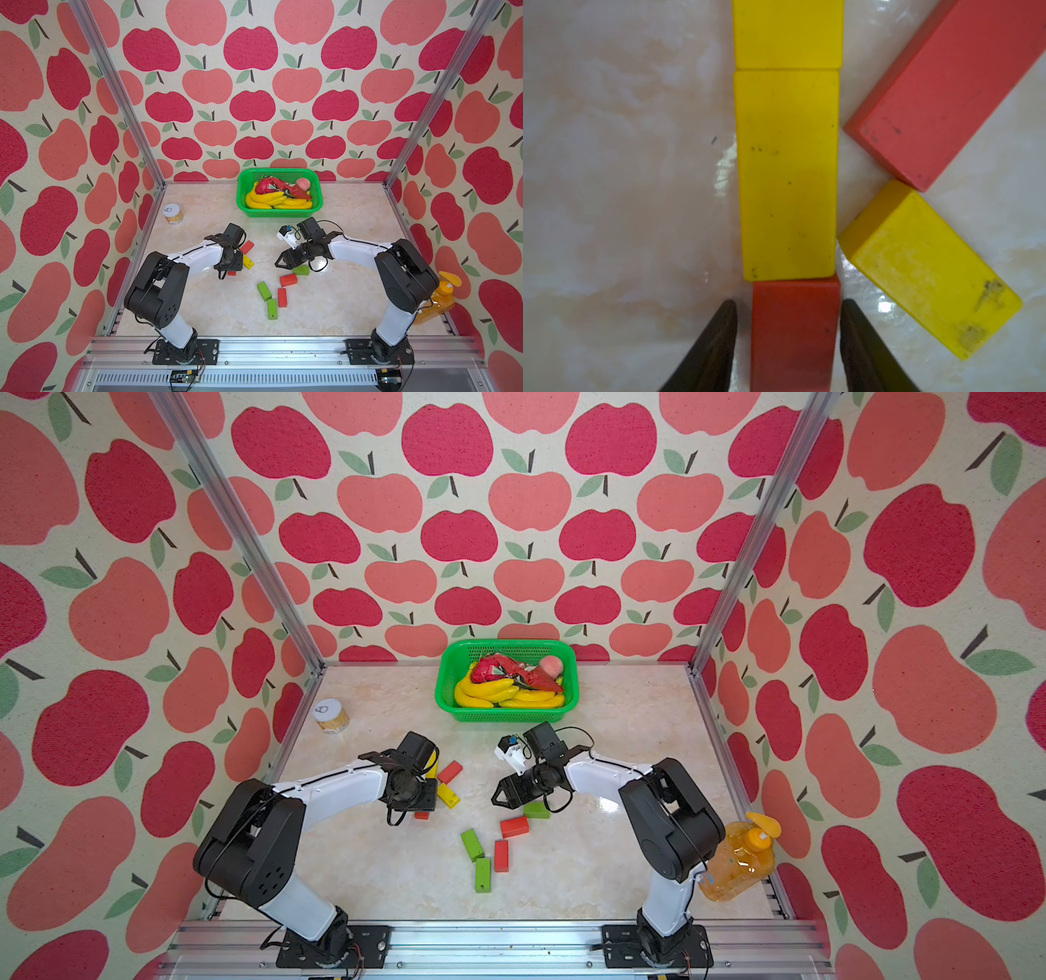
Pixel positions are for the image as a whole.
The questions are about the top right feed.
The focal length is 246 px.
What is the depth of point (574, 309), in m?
0.09
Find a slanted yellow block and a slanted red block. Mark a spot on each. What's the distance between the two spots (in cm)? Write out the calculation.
Slanted yellow block: pixel (927, 276), depth ≈ 8.4 cm
Slanted red block: pixel (957, 70), depth ≈ 7.1 cm
Difference in the image plane ≈ 6.1 cm
Depth difference = 8.4 − 7.1 = 1.3 cm
Straight-line distance = √(difference in the image plane² + depth difference²) = √(6.1² + 1.3²) = 6.2 cm
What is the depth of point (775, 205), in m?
0.07
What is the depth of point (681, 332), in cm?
9.7
